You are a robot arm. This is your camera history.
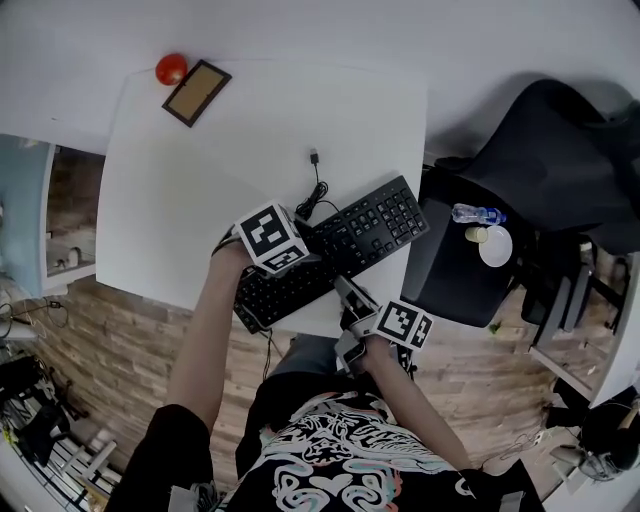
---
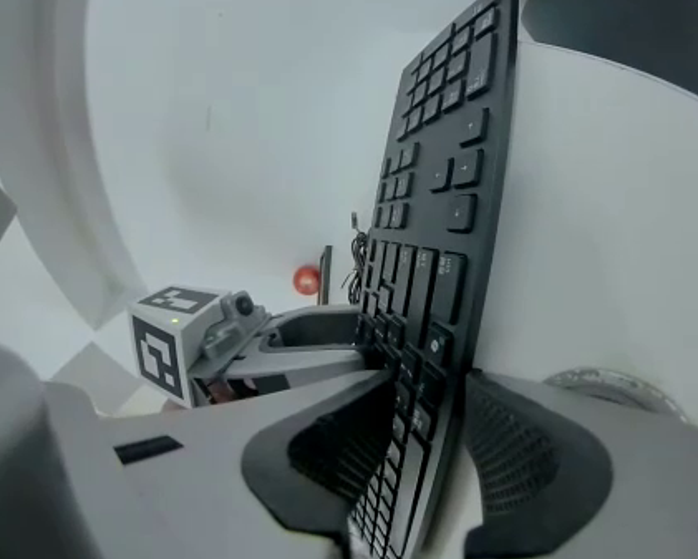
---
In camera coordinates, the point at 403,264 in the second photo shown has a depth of 13.3 centimeters.
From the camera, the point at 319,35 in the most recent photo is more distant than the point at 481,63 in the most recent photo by 22.2 centimeters.
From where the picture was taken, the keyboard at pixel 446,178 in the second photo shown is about 10.6 centimeters away.
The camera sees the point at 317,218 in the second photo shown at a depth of 59.7 centimeters.
